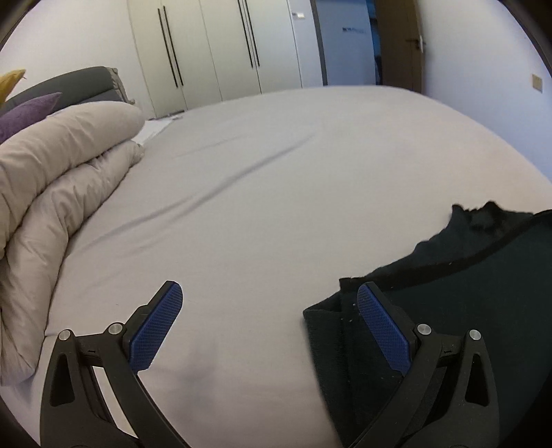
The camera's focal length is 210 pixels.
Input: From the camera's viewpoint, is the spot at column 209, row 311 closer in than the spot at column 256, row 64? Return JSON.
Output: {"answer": true}
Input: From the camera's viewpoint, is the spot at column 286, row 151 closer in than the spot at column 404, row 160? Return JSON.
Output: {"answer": false}
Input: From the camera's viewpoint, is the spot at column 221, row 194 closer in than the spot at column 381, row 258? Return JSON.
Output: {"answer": false}
